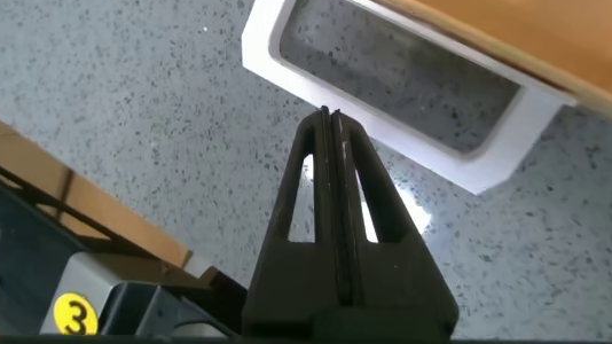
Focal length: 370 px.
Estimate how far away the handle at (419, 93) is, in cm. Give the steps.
Real size ≈ 14.5 cm
Opposite edges: (252, 9), (529, 148)
Size in the image = √((529 - 252)² + (148 - 9)²) = 310 px
Depth = focal length × real size / size in the image = 370 × 14.5 / 310 = 17.3 cm
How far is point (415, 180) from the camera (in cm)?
21.4
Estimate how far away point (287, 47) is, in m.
0.224
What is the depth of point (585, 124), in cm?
18.4
